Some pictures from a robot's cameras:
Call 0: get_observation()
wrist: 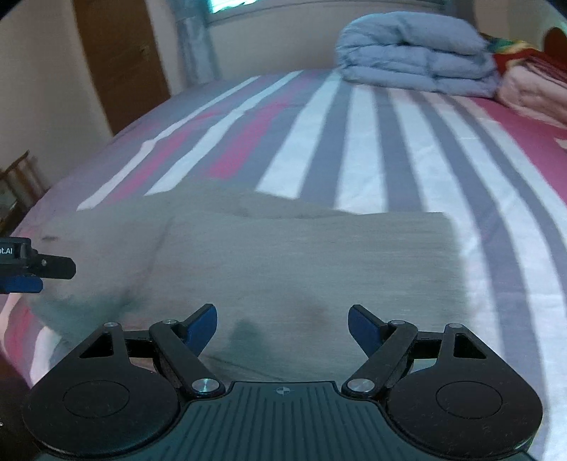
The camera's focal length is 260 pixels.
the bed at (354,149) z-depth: 38.4 centimeters
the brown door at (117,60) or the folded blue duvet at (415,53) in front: The folded blue duvet
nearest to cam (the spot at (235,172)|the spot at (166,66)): The spot at (235,172)
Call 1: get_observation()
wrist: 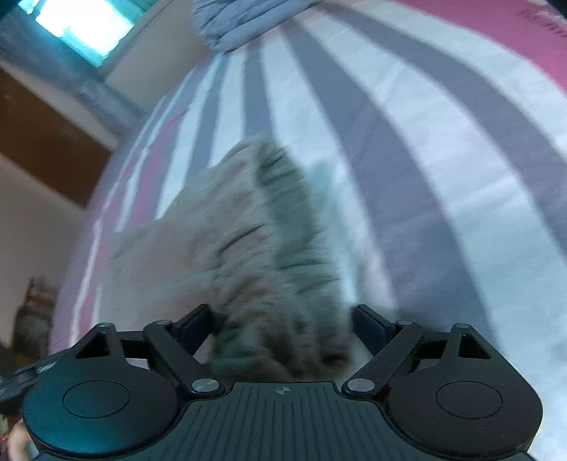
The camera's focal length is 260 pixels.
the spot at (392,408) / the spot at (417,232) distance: 12.2 centimeters
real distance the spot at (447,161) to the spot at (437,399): 15.8 centimeters
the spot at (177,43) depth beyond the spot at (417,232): 105.7 centimeters
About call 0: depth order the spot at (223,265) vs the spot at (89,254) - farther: The spot at (89,254)
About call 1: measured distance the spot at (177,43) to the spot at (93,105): 71.3 centimeters
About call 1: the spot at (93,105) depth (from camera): 127.8 centimeters
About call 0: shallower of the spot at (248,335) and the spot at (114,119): The spot at (248,335)
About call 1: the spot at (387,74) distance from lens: 21.8 centimeters
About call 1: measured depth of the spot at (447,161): 14.8 centimeters
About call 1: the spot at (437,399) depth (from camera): 4.7 centimeters
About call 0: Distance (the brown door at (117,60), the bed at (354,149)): 242.6 centimeters
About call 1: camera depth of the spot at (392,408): 4.7 centimeters
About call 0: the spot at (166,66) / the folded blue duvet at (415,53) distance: 186.2 centimeters
